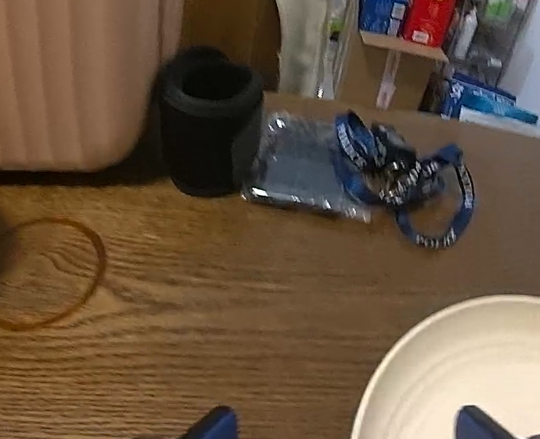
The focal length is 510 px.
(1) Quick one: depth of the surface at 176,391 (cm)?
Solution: 20.9 cm.
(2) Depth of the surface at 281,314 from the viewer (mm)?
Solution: 246 mm.
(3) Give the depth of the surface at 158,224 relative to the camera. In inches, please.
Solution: 11.2 in.
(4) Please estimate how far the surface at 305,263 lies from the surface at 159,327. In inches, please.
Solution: 3.4 in.
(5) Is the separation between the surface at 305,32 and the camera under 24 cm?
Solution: No.
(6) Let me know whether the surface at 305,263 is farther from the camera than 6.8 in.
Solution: Yes.
